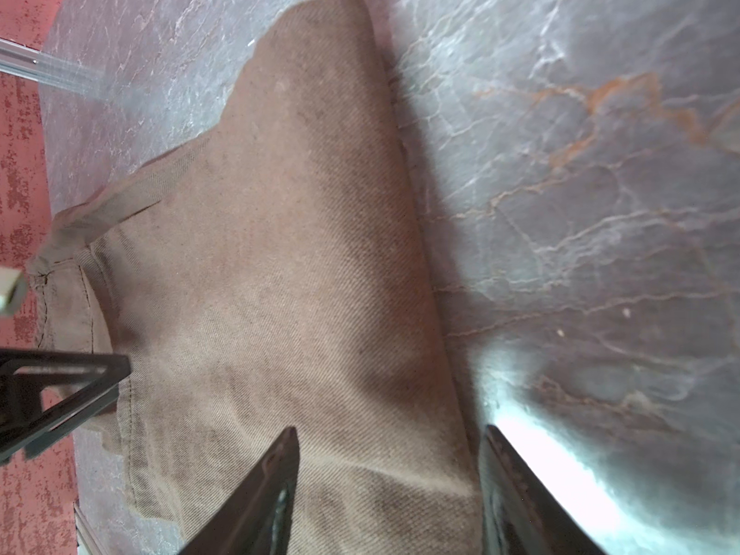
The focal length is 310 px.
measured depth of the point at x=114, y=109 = 328 millimeters
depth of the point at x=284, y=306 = 133 millimeters
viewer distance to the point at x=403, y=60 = 120 millimeters
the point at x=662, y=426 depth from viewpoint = 83 millimeters
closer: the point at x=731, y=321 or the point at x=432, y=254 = the point at x=731, y=321
